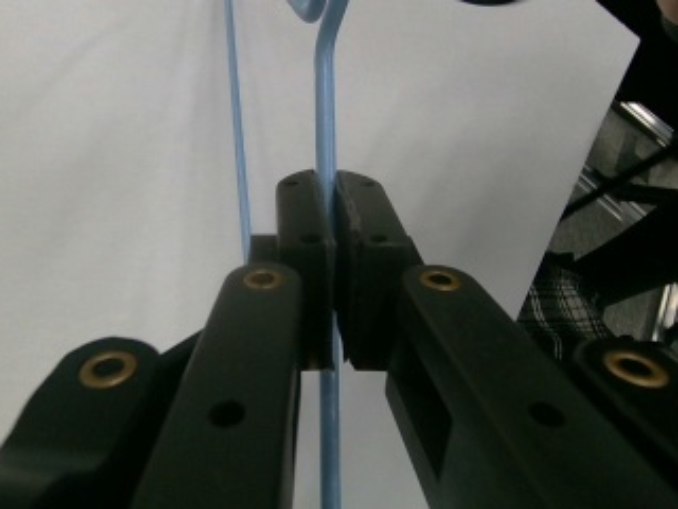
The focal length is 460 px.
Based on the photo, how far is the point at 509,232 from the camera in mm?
320

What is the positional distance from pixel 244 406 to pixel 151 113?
9.02 inches

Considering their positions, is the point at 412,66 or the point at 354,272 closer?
the point at 354,272

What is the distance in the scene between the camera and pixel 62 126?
21.6 cm

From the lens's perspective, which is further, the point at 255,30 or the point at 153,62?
the point at 255,30

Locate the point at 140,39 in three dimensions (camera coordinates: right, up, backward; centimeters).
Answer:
(-11.1, 12.1, -24.8)

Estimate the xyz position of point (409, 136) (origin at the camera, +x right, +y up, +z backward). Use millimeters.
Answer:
(46, 78, -308)

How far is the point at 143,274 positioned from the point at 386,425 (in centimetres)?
14.5

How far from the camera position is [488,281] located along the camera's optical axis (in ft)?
0.98

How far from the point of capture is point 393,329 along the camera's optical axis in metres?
0.08

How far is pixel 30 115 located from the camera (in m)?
0.21

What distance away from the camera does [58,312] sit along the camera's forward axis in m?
0.19

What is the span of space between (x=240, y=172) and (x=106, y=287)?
9.1cm

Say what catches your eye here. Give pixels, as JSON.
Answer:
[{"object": "blue wire", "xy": [325, 96]}]

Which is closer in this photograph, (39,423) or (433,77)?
(39,423)

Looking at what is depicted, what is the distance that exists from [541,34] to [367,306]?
1.361 ft

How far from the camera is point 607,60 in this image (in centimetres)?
43.6

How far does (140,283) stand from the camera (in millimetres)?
210
